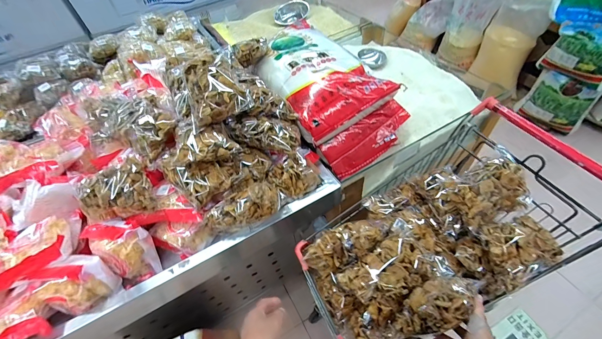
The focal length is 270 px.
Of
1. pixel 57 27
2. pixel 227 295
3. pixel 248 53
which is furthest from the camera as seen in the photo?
pixel 57 27

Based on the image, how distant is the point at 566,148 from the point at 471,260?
401 millimetres

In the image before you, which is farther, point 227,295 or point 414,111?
point 227,295

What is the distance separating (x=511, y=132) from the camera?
84.4cm

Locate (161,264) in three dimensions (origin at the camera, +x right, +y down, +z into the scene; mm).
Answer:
(-387, 265, 758)

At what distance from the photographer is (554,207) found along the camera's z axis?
0.68 m

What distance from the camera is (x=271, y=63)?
2.990ft

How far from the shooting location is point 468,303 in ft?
1.65

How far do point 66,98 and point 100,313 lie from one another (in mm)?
730

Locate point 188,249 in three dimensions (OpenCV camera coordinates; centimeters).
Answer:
(-30.5, 21.7, 73.9)

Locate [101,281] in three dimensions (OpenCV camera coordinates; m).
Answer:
(-0.472, 0.265, 0.644)

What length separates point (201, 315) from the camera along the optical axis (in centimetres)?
113.9

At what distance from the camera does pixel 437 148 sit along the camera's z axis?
88.3cm

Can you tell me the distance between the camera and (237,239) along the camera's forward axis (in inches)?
30.32

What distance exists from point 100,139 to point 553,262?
3.904 ft

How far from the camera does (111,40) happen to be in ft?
4.23

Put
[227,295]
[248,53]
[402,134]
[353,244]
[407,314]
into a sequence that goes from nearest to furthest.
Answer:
[407,314] → [353,244] → [248,53] → [402,134] → [227,295]

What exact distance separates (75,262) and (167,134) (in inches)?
14.61

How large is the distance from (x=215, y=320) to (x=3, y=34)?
8.029 ft

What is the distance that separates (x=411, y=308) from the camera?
21.96 inches

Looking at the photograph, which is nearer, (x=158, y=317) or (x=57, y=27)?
(x=158, y=317)

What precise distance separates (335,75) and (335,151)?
0.754 feet

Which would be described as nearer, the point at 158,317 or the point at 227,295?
the point at 158,317
